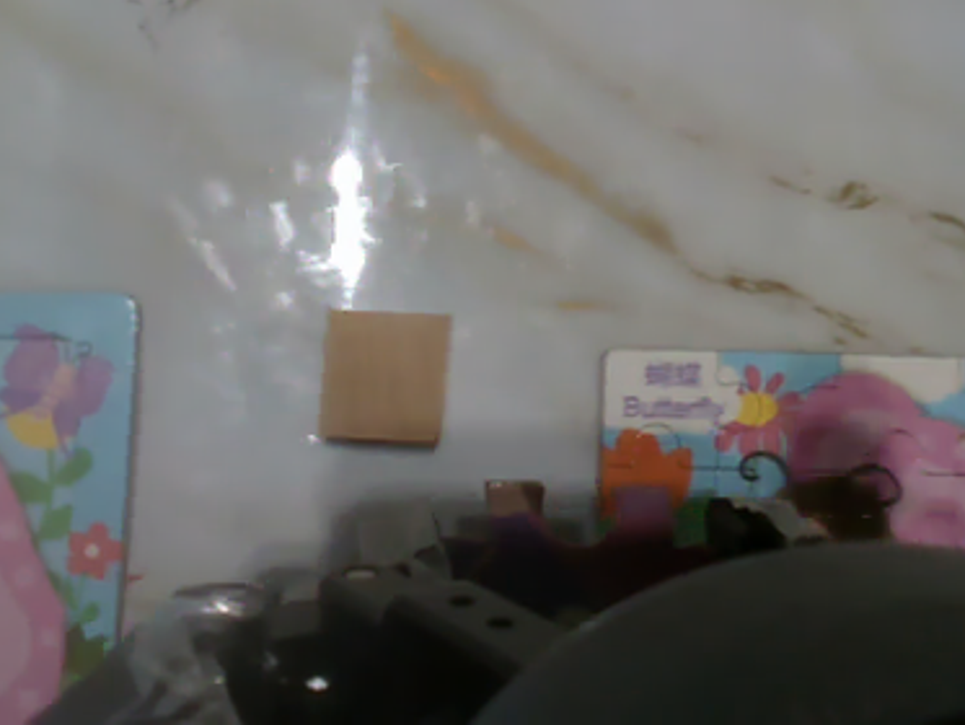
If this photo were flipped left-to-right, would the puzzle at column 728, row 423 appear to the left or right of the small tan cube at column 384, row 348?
Left.
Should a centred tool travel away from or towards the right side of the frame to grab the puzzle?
Towards.
